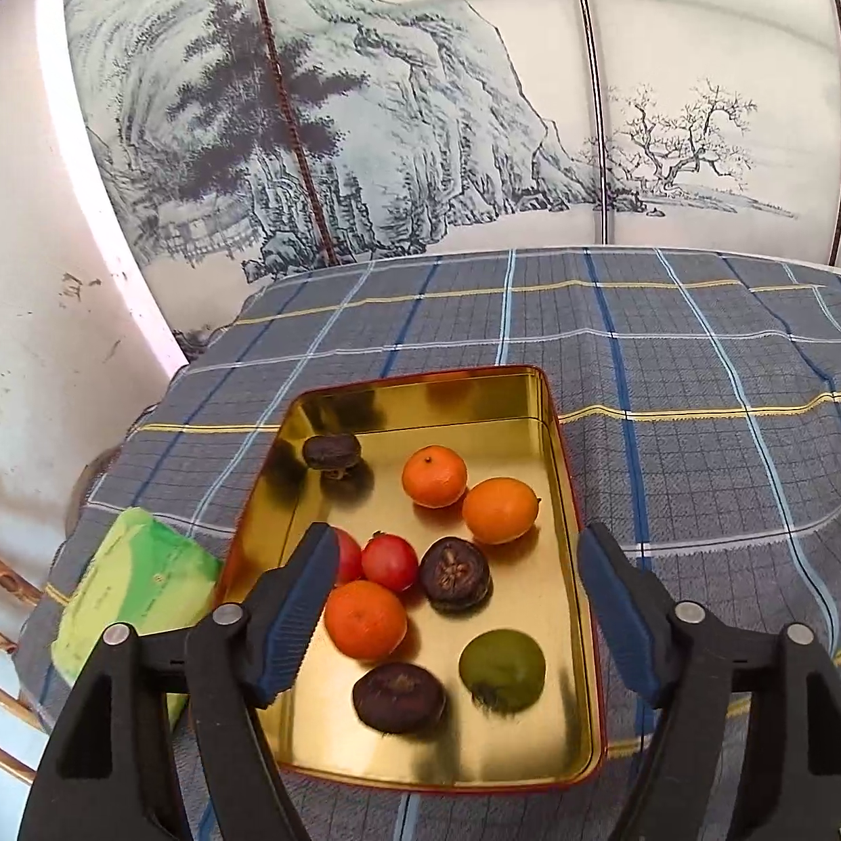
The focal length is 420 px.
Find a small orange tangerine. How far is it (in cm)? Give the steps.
Location: (433, 475)
Edge pixels: (401, 476), (466, 476)
Size in the image = 466 − 401 = 65 px
True size ≈ 3.9 cm
Depth = focal length × true size ÷ size in the image = 420 × 3.9 ÷ 65 = 25.2 cm
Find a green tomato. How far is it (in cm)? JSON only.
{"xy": [500, 665], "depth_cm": 15.2}
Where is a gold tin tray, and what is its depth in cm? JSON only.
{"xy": [496, 414], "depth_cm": 29.7}
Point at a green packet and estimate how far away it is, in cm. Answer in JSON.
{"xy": [150, 579], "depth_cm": 17.6}
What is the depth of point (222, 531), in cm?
26.3
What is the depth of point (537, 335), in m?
0.38
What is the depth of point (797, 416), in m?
0.25
